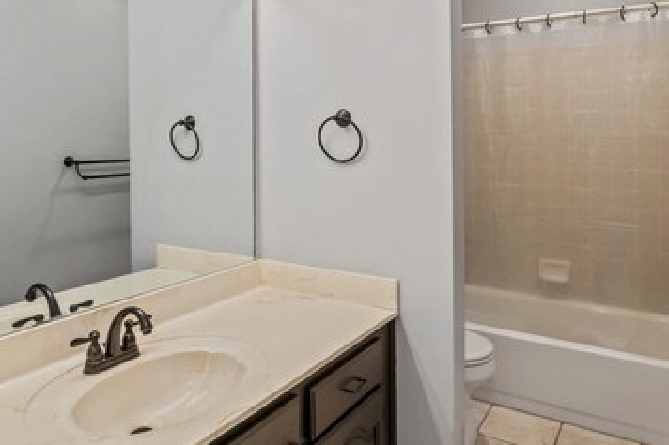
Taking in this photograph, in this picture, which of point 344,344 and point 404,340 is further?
point 404,340

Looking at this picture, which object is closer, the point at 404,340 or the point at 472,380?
the point at 404,340

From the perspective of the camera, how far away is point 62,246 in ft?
4.78

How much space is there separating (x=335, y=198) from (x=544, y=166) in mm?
1557

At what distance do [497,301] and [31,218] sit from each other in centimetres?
251

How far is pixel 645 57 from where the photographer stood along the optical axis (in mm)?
2691

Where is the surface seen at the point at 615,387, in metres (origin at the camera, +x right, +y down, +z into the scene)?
(1.22, 0.70, 2.59)

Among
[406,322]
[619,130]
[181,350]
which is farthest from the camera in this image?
[619,130]

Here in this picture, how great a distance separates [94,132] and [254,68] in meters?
0.74

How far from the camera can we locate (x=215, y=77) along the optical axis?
6.35 feet

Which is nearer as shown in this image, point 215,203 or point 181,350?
point 181,350

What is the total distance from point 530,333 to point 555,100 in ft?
4.05

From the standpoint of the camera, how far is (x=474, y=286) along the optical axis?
10.6 feet

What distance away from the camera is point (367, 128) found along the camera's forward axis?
185 cm

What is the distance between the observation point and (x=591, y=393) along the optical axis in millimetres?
2646

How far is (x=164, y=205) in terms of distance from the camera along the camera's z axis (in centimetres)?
175

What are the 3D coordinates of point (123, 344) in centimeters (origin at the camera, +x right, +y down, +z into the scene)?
(-56, 31, 144)

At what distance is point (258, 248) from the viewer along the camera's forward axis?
2139mm

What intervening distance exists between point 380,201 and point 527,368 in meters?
1.40

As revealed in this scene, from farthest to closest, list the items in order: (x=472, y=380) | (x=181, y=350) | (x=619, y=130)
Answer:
(x=619, y=130)
(x=472, y=380)
(x=181, y=350)

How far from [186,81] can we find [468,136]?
6.05 ft

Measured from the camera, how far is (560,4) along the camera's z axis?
10.4 ft

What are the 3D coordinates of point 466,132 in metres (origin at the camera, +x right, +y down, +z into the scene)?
(0.75, -0.53, 3.16)
